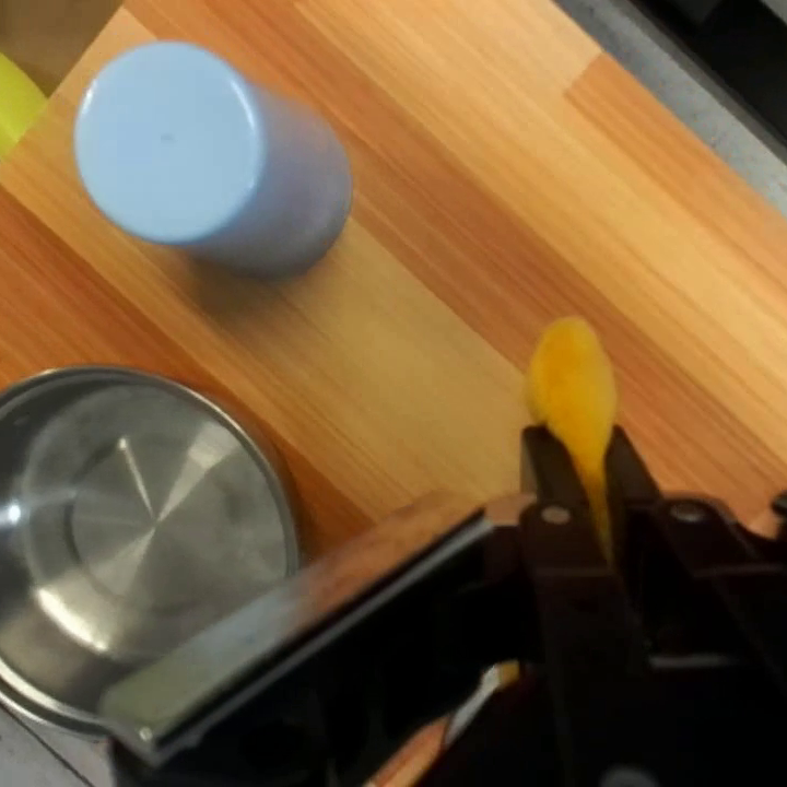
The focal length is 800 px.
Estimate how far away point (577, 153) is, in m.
0.225
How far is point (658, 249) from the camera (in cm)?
22.5
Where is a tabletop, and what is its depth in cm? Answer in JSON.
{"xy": [404, 338], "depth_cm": 23.1}
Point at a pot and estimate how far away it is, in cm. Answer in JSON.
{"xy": [112, 536], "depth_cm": 22.5}
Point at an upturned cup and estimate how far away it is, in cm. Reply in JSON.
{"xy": [208, 157], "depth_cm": 16.0}
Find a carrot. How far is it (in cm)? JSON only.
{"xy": [571, 376], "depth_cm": 17.7}
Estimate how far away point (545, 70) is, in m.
0.223
